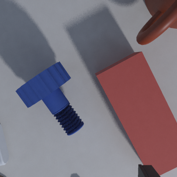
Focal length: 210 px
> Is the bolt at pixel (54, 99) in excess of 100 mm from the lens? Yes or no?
Yes
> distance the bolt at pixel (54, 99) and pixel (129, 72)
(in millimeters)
~71 mm
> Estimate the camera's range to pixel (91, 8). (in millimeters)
~212 mm
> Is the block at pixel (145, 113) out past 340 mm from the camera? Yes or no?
No
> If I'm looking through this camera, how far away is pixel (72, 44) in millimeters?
~216 mm
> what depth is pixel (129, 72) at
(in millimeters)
~192 mm
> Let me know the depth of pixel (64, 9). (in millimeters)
~211 mm
